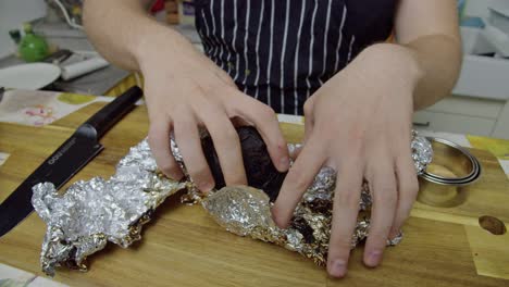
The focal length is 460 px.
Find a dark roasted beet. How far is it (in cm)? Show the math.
Position in the image: (251, 162)
Endpoints: (203, 138), (282, 181)
Apparent size = √((282 - 203)² + (181 - 138)²) = 90 px
Physical size ≈ 7.6 cm
Depth = focal length · physical size / apparent size = 460 · 7.6 / 90 = 38.8 cm
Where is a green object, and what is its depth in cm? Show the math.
Position in the image: (33, 46)
Endpoints: (25, 23), (38, 60)
Apparent size = √((38 - 25)² + (60 - 23)²) = 39 px
Physical size ≈ 7.2 cm
Depth = focal length · physical size / apparent size = 460 · 7.2 / 39 = 84.9 cm
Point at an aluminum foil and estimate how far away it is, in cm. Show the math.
Position in the image: (150, 189)
Endpoints: (39, 215), (427, 163)
Apparent size = √((427 - 39)² + (215 - 163)²) = 391 px
Physical size ≈ 32.0 cm
Depth = focal length · physical size / apparent size = 460 · 32.0 / 391 = 37.6 cm
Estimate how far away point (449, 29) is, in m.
0.47
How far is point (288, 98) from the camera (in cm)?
58.0
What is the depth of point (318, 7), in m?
0.53
